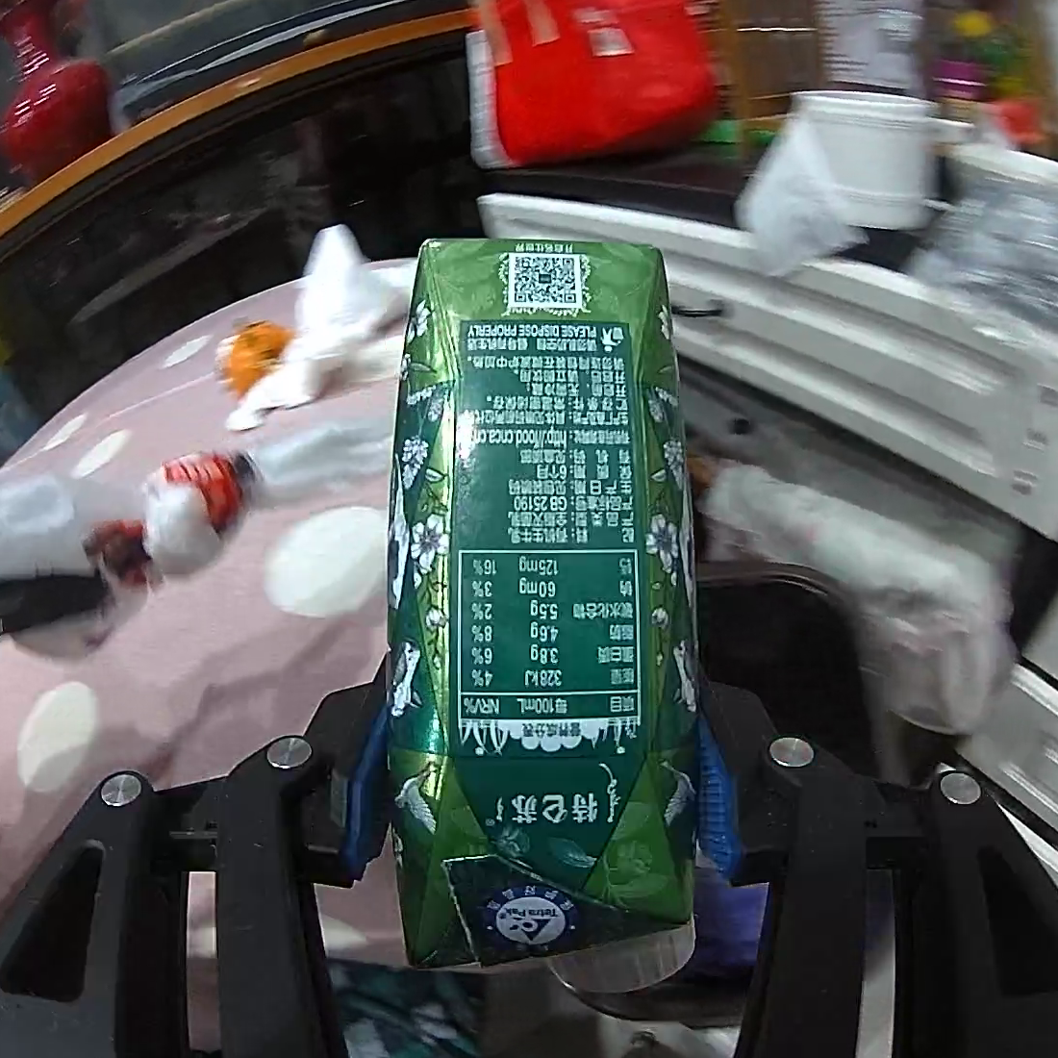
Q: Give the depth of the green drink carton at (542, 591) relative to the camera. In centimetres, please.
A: About 8.3 centimetres from the camera.
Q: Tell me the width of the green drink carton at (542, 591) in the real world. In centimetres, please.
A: 4.6 centimetres
